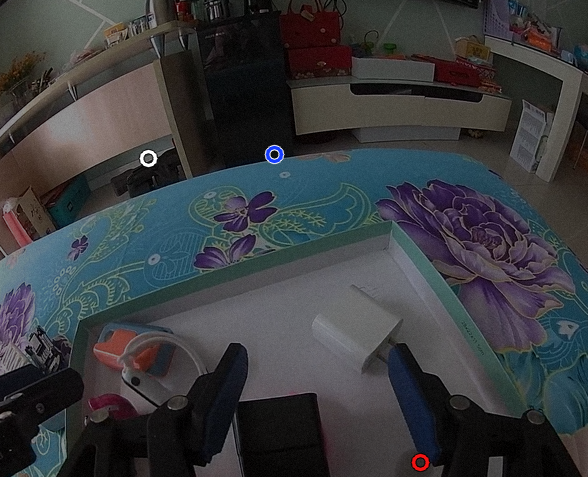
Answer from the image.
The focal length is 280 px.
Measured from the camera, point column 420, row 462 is 11 centimetres away.
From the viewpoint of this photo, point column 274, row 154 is 123 centimetres away.
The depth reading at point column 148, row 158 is 145 centimetres.
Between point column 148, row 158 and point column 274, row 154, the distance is 80 centimetres.
